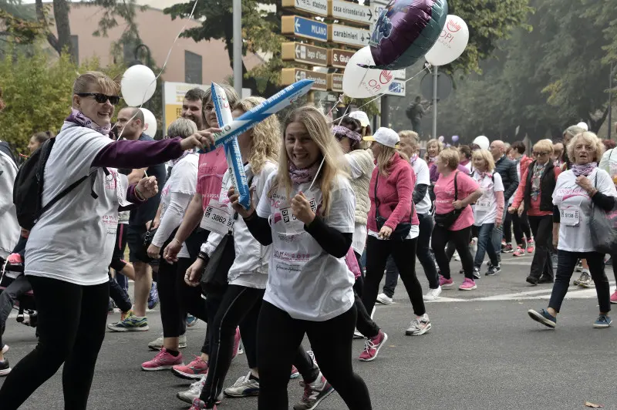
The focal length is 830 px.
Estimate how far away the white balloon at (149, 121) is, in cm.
1082.0
